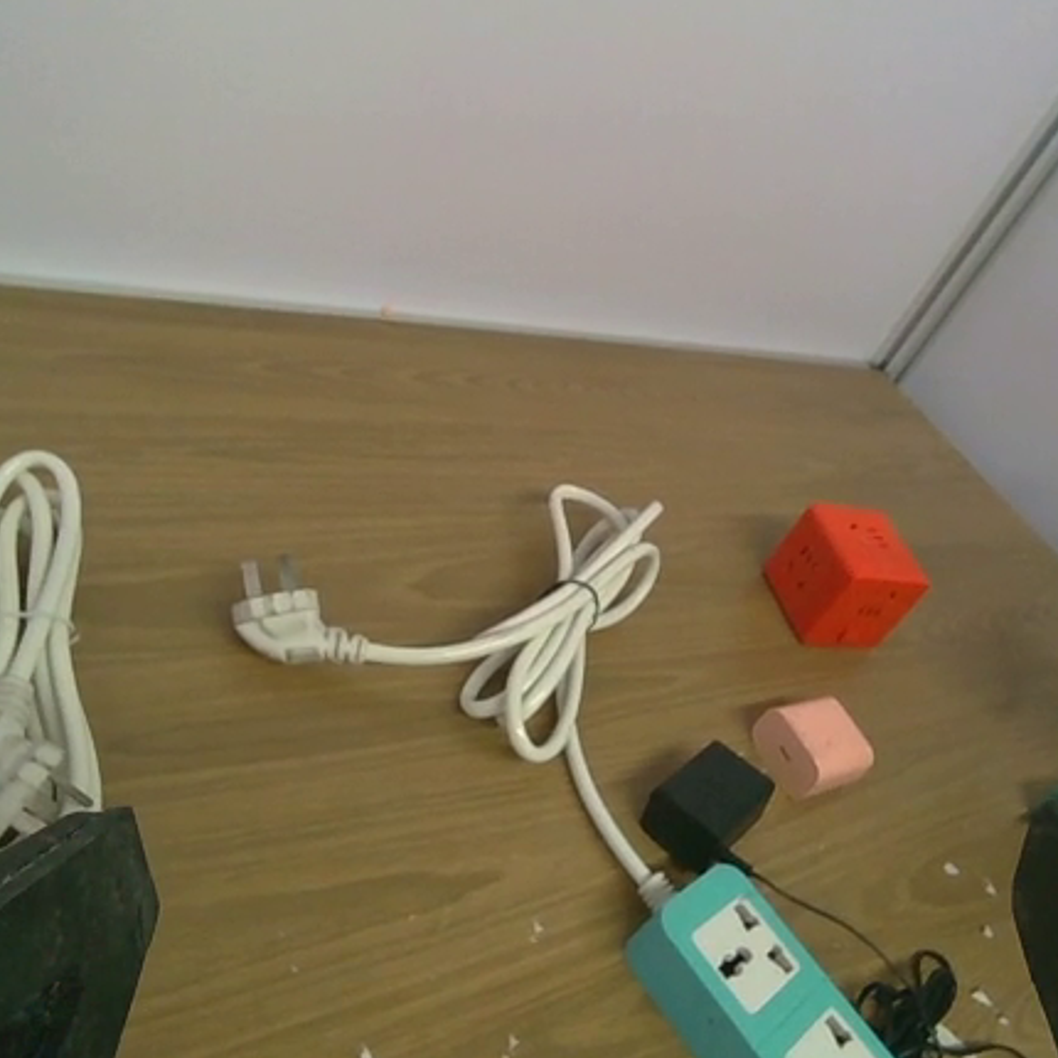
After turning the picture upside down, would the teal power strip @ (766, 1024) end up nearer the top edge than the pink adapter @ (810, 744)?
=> yes
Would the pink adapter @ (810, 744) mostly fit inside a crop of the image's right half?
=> yes
